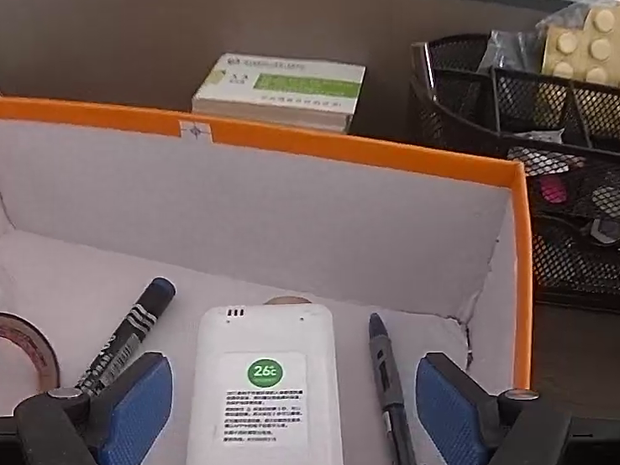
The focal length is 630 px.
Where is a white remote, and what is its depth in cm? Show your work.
Location: (265, 405)
Edge pixels: (190, 420), (340, 420)
Apparent size = 340 - 190 = 150 px
Real size: about 5.3 cm
Distance from the camera = focal length * real size / apparent size = 630 * 5.3 / 150 = 22.3 cm
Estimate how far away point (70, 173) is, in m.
0.32
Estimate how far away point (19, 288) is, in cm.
33.5
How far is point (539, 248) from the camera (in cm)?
31.4
